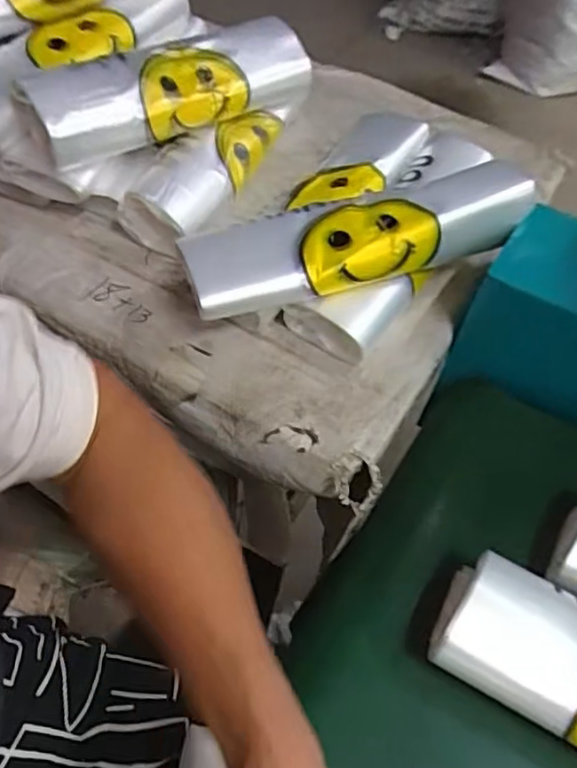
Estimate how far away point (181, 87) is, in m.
0.604
